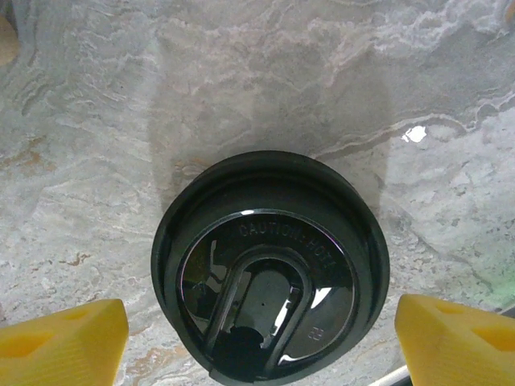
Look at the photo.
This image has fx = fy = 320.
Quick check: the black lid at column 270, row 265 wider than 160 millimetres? no
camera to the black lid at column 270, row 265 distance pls 4.0 inches
